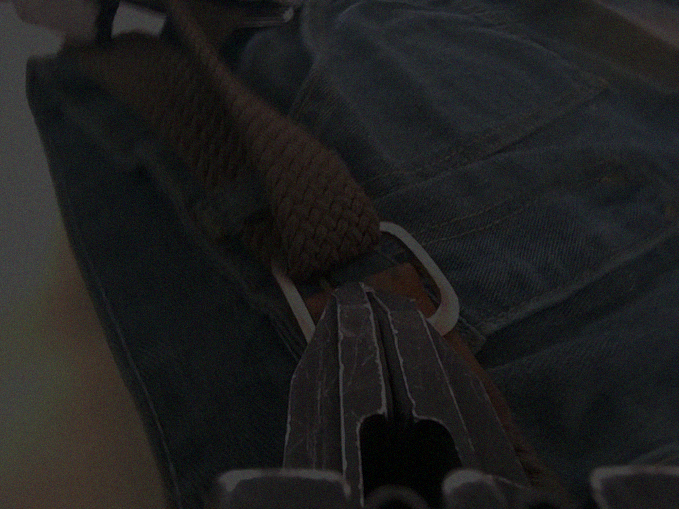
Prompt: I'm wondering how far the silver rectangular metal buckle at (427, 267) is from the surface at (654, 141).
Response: 0.155 m.

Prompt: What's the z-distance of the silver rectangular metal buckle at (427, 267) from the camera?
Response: 0.116 m.

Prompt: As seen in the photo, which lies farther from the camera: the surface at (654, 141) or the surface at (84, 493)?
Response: The surface at (654, 141).

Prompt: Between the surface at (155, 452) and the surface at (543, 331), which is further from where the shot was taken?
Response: The surface at (543, 331).

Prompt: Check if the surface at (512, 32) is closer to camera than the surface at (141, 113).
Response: No.

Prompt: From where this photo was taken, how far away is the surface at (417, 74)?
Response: 0.201 m.

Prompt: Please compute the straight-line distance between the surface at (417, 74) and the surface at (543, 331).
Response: 0.139 m.

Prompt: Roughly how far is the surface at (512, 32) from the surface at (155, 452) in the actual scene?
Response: 0.278 m.

